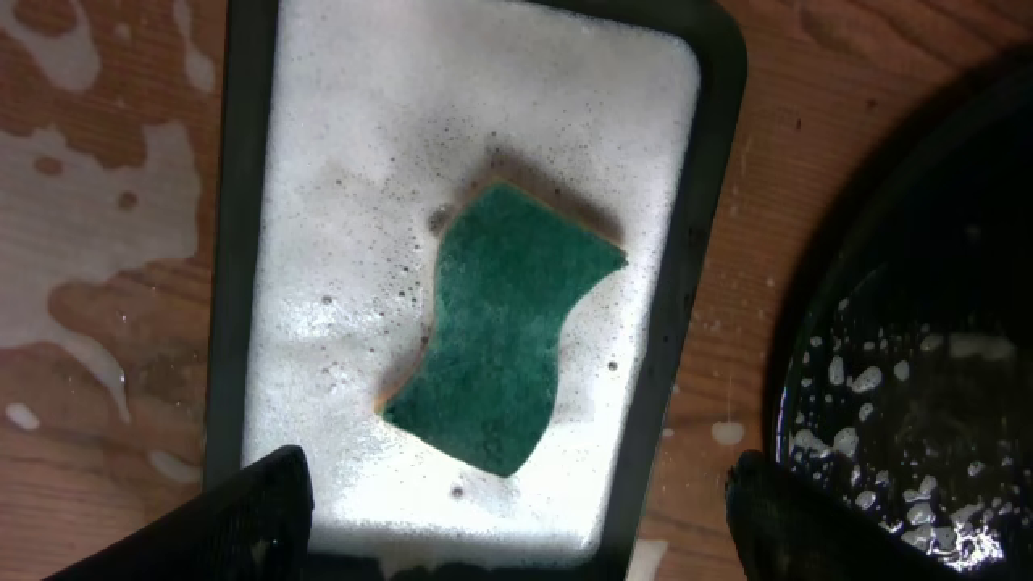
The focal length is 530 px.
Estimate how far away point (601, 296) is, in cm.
24.1
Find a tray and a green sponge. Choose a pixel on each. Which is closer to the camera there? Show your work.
Tray: at (478, 530), depth ≈ 25.5 cm
Green sponge: at (522, 260), depth ≈ 21.9 cm
Comparison: 21.9 < 25.5
Closer: green sponge
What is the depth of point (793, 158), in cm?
24.7
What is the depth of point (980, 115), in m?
0.24
